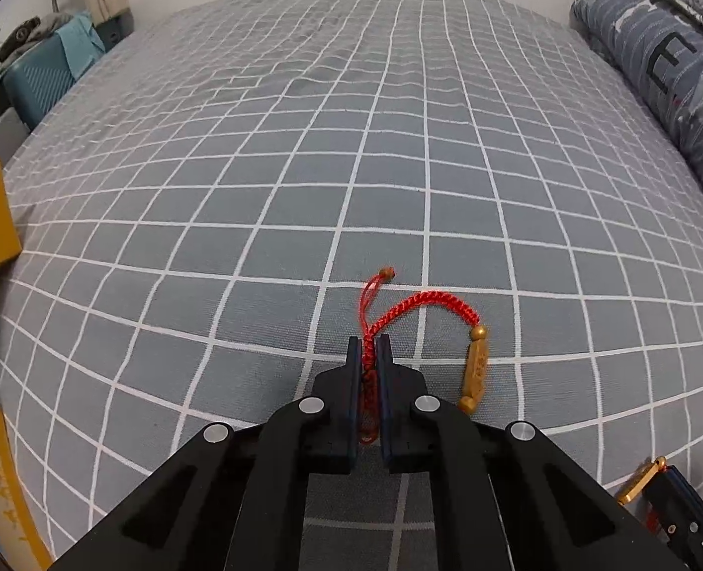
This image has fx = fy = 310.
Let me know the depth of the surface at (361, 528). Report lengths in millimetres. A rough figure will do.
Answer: The surface at (361, 528) lies at roughly 93 mm from the camera.
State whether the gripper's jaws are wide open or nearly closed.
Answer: The gripper's jaws are nearly closed, with only a narrow gap between the tips.
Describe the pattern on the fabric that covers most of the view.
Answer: white grid lines on grey
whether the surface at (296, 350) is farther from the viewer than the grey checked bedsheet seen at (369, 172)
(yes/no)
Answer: No
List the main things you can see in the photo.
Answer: bed sheet, red braided bracelet, black gripper, pillow, teal object
